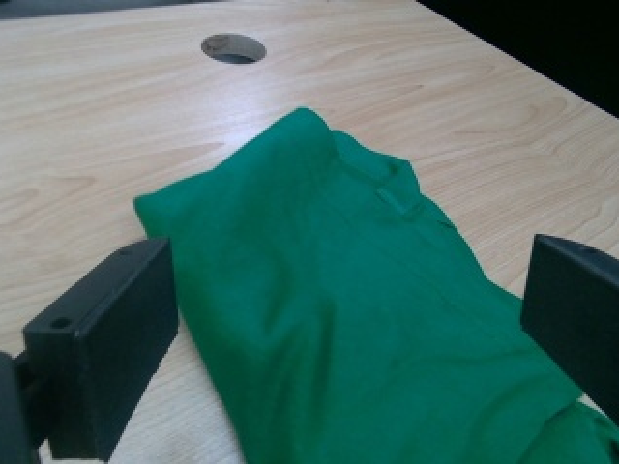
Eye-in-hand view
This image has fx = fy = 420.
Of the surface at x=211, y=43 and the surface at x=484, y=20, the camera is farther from the surface at x=484, y=20.
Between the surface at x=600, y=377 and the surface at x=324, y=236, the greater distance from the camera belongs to the surface at x=324, y=236.
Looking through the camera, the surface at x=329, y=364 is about 5.5 in away.
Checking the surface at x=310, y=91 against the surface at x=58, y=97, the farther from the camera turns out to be the surface at x=310, y=91.
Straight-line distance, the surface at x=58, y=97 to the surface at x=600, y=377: 11.1 in.
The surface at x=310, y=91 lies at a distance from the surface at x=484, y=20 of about 39.1 in.
